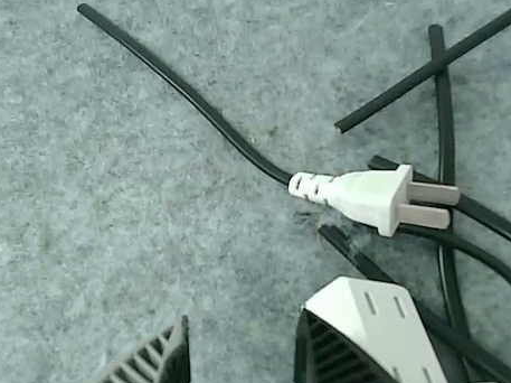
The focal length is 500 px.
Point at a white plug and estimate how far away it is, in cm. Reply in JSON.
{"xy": [371, 197], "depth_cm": 15.9}
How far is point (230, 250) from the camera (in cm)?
18.0
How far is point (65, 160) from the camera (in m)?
0.203
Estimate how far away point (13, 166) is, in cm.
20.6
